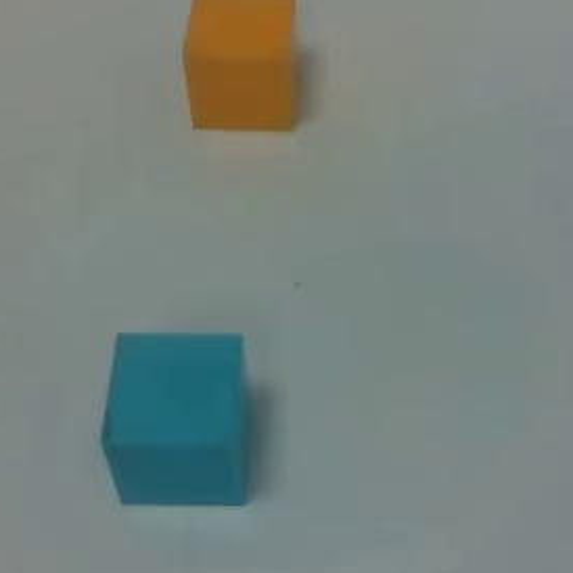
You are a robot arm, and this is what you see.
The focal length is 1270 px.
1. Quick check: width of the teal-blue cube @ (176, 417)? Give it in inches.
The breadth of the teal-blue cube @ (176, 417) is about 1.6 in.
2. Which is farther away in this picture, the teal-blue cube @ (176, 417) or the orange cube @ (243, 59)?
Comparing the teal-blue cube @ (176, 417) with the orange cube @ (243, 59), the object at greater depth is the orange cube.
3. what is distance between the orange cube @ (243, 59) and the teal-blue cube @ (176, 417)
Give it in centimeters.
The 3D distance between the orange cube @ (243, 59) and the teal-blue cube @ (176, 417) comes to 16.1 cm.
